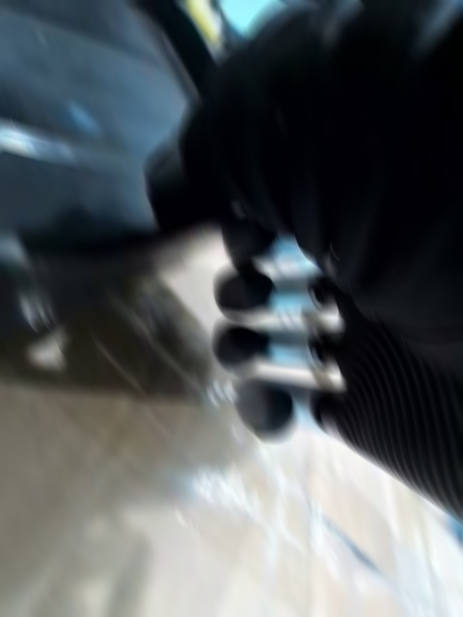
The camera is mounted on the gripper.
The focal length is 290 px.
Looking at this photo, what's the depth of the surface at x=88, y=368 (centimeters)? 11.8 cm.
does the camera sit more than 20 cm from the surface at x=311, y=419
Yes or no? No.
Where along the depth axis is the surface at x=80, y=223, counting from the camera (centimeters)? 14.9 cm.
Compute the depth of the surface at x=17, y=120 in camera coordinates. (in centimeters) 14.7 cm.
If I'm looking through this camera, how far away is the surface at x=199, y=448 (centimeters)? 13.3 cm.
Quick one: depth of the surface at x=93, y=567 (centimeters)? 9.0 cm.
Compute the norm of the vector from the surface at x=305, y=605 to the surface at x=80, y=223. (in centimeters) 21.1 cm.
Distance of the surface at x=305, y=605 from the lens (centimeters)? 13.1 cm.
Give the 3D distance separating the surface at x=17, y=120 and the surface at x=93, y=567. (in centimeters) 19.4 cm.
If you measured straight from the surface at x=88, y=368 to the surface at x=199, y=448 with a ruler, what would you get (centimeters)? 6.1 cm.
